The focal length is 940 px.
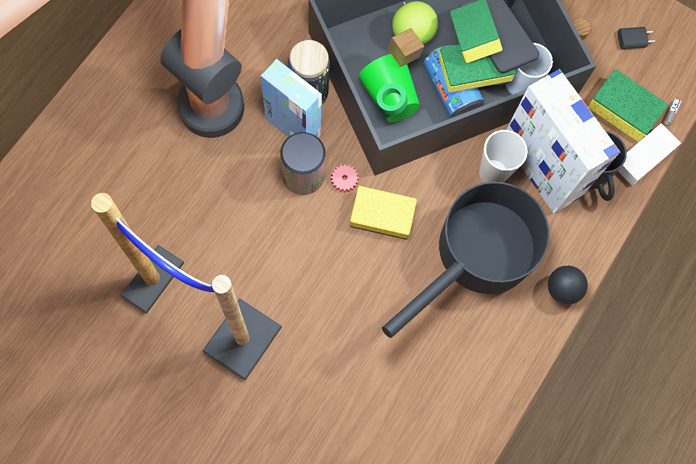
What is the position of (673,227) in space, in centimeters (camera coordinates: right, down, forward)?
(87.8, -1.3, 253.6)

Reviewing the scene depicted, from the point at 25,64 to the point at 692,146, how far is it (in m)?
1.861

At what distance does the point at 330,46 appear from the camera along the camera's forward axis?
1.573m

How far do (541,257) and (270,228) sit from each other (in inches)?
17.89

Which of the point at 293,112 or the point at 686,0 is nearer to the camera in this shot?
the point at 293,112

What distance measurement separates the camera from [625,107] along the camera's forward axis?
1649mm

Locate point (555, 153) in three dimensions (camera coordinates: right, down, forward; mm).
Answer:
(331, -125, 1498)

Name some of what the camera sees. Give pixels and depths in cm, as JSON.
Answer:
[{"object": "ball", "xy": [568, 285], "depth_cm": 152.9}, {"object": "jar", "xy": [311, 65], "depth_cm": 154.2}]

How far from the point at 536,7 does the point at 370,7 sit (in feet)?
0.985

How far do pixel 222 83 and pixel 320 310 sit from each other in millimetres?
405

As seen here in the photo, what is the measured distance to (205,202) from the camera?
1.612 m

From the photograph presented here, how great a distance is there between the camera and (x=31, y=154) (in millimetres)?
1624

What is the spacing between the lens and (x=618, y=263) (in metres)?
2.500

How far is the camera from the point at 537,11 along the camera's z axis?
1702mm

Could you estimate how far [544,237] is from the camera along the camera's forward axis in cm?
153.6

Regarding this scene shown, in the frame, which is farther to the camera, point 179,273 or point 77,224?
point 77,224

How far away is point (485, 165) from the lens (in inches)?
61.80

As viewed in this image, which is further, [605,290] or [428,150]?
[605,290]
